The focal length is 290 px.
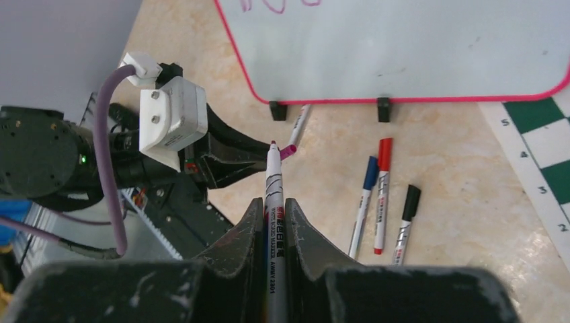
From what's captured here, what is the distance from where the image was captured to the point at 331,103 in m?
0.401

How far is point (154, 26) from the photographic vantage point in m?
0.627

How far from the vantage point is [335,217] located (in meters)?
0.385

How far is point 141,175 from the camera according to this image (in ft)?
0.878

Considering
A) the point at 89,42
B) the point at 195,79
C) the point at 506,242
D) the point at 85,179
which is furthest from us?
the point at 89,42

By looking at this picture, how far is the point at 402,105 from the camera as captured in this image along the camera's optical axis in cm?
35.2

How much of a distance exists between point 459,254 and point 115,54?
2.750ft

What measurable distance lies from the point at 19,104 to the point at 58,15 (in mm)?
218

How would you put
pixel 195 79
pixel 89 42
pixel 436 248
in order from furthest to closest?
pixel 89 42 > pixel 195 79 > pixel 436 248

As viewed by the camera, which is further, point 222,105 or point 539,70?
point 222,105

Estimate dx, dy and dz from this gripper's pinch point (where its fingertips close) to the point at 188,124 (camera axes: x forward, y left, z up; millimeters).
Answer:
(46, 61, 47)

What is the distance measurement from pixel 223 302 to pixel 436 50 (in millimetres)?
313

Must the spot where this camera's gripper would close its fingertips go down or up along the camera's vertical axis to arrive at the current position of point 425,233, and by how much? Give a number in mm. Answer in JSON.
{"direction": "down", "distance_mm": 59}

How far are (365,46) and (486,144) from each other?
0.165 meters

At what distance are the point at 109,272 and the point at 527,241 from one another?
36.5 cm

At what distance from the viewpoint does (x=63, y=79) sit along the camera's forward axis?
2.225 feet

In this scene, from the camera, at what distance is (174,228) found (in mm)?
537

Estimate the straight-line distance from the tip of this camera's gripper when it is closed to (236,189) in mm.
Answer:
336

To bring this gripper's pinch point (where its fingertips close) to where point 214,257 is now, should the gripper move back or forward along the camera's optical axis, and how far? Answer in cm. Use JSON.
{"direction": "back", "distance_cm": 7.7}

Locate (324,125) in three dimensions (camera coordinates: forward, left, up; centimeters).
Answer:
(40.3, -5.5, 5.3)

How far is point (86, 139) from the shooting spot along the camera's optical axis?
214mm

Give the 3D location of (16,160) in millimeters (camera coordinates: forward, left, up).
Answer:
(194, 182, 2)

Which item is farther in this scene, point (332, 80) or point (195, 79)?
point (195, 79)

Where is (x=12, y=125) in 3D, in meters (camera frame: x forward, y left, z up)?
(0.194, 0.184, 0.026)

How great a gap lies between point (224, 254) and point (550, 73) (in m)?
0.320

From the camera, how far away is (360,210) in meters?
0.359

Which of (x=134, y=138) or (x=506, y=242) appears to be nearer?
(x=134, y=138)
